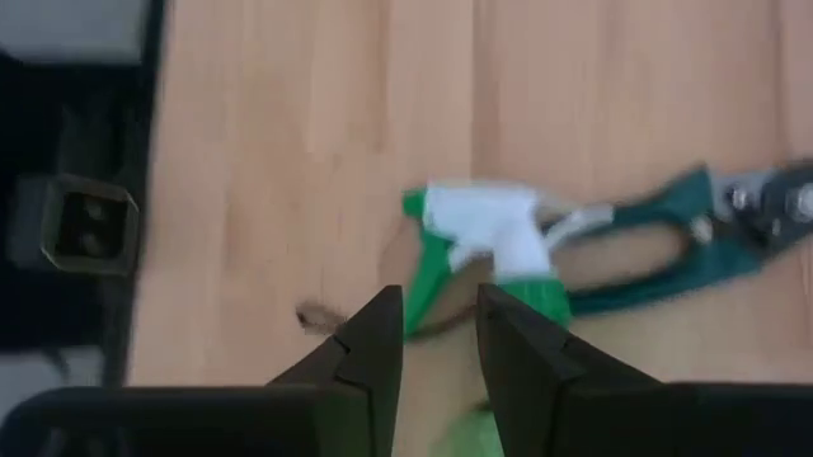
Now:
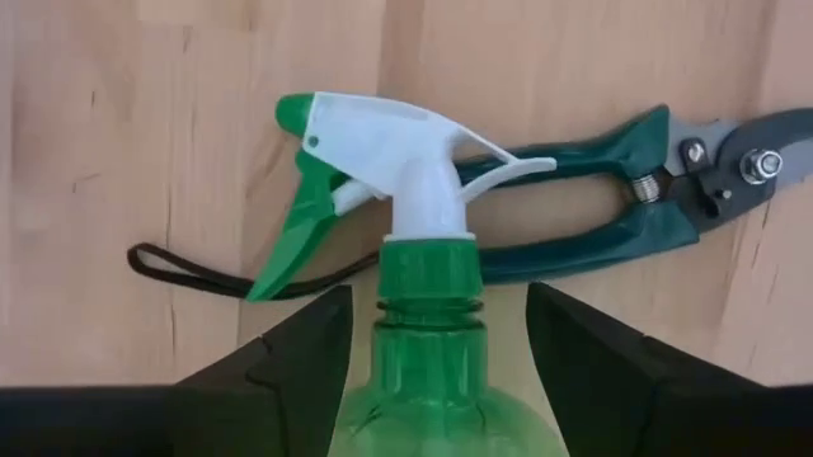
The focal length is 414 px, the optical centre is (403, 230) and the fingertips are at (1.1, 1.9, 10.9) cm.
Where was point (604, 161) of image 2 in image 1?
[657, 210]
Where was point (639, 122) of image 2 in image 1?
[682, 177]
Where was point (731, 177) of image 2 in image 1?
[777, 216]
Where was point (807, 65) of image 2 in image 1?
out of view
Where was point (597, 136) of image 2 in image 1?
[649, 192]
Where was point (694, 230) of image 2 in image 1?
[753, 260]
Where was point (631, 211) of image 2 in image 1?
[692, 249]
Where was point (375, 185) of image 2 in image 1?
[479, 243]
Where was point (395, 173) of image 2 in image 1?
[494, 232]
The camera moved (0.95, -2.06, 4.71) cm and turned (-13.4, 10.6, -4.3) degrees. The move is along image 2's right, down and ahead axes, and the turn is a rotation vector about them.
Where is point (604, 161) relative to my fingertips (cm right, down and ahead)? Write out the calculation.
Same point in image 1: (657, 210)
Lens distortion: small, but there's too little parallax to triangulate reliably
Depth by eye: about 13.7 cm
Right of the camera = (x - centre x) * depth / focal length = (604 - 403) * 13.7 / 414 = 6.7 cm
Down from the camera = (y - centre y) * depth / focal length = (161 - 230) * 13.7 / 414 = -2.3 cm
From the fingertips = (right, down, depth) - fingertips = (6.7, -2.3, 13.7) - (1.1, 1.9, 10.9) = (5.6, -4.2, 2.8) cm
Between the fingers? no
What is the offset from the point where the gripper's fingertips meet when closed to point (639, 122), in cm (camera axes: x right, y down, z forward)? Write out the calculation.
Same point in image 1: (682, 177)
Lens distortion: small
With the camera's turn undone = (682, 177) rotated by (13.4, -10.6, 4.3) degrees = (599, 102)
Shift in x = 599 - 639 = -40 px
Pixels from centre = 599 - 403 = 196 px
Depth = (focal length * move right - pixels from centre * move ahead) / shift = (414 * 0.95 - 196 * 4.71) / (-40) = (393.3 - 923.16) / (-40) = -529.86 / (-40) = 13.2 cm
Right of the camera = (x - centre x) * depth / focal length = (639 - 403) * 13.2 / 414 = 7.5 cm
Down from the camera = (y - centre y) * depth / focal length = (122 - 230) * 13.2 / 414 = -3.4 cm
From the fingertips = (right, down, depth) - fingertips = (7.5, -3.4, 13.2) - (1.1, 1.9, 10.9) = (6.4, -5.3, 2.3) cm
Between the fingers? no
